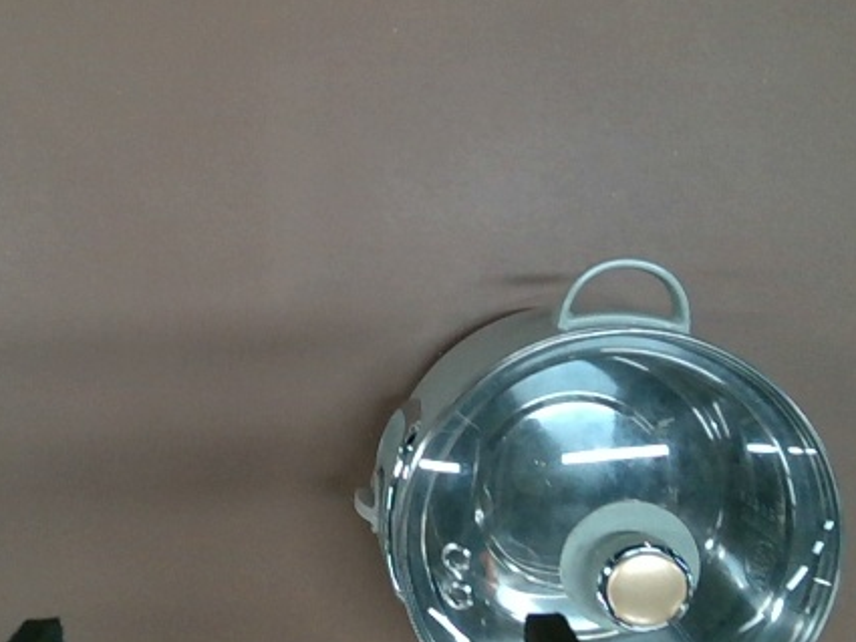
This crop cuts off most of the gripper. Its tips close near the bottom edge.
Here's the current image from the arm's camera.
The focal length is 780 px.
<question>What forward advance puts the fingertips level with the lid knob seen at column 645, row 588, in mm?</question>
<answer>About 195 mm.</answer>
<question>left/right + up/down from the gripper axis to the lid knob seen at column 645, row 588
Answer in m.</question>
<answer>The gripper should go 0.154 m right and 0.079 m down.</answer>
